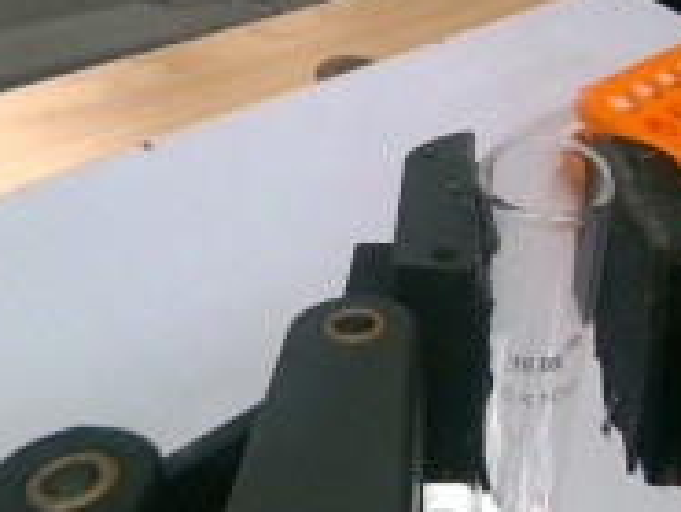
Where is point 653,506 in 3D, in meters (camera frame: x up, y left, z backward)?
(-0.089, -0.111, -0.277)

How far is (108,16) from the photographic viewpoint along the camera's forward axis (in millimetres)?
1757

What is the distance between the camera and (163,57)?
1.609ft

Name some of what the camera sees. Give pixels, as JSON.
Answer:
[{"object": "clear glass test tube", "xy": [539, 322]}]

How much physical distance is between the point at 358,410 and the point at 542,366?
40 mm

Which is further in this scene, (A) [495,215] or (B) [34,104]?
(B) [34,104]

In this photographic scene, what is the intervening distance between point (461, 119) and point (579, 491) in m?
0.222

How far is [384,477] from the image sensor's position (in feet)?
0.189

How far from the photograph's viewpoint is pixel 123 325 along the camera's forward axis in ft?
1.049

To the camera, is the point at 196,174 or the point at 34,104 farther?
the point at 34,104

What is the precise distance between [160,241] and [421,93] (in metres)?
0.177

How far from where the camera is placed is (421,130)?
424 mm

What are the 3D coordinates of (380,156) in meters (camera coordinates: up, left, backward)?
(0.051, -0.022, -0.406)

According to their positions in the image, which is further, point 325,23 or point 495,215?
point 325,23

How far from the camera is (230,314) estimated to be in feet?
1.073

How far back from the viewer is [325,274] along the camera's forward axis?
0.345 m

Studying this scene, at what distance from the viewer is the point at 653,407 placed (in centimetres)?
8.0
